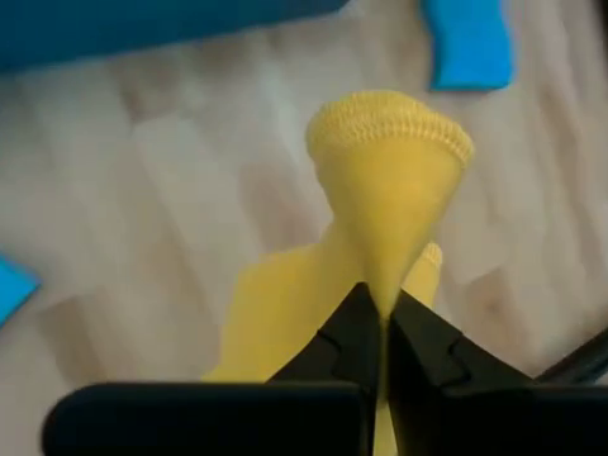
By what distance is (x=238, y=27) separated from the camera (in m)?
0.254

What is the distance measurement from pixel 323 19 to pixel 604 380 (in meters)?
0.380

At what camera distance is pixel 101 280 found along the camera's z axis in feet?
0.813

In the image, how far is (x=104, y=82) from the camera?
24.6 centimetres

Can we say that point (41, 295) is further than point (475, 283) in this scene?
No

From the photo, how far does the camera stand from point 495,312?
1.055ft

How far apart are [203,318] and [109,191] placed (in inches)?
3.68

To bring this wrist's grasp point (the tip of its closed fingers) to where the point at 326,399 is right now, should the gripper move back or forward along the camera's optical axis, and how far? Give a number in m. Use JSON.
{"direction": "back", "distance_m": 0.073}

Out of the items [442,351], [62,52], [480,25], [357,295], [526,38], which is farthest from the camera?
[526,38]

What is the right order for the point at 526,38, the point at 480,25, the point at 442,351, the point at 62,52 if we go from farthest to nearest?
the point at 526,38 > the point at 480,25 > the point at 62,52 > the point at 442,351

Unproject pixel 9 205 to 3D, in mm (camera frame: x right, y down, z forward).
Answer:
(-158, -12, 235)

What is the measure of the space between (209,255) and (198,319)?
41mm

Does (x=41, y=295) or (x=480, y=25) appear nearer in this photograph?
(x=41, y=295)

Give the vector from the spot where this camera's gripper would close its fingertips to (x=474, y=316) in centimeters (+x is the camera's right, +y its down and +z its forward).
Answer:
(11.6, 5.1, 20.8)

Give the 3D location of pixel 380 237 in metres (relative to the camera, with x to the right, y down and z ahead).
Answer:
(0.017, 0.002, 0.091)

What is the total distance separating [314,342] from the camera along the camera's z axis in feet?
0.233

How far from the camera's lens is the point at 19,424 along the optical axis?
0.238m

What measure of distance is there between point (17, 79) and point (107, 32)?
66mm

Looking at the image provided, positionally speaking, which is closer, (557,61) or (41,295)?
(41,295)

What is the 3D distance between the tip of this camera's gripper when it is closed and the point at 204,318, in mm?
180

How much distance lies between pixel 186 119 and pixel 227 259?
0.293ft

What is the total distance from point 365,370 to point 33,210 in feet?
0.783

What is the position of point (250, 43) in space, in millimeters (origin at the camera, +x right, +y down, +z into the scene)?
(-34, -118, 268)

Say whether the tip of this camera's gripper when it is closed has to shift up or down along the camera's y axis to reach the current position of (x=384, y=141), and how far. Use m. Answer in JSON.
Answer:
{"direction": "up", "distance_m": 0.038}

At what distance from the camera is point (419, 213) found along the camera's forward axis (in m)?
0.092

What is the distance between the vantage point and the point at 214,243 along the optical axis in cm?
26.4

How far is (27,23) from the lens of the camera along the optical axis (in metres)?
0.184
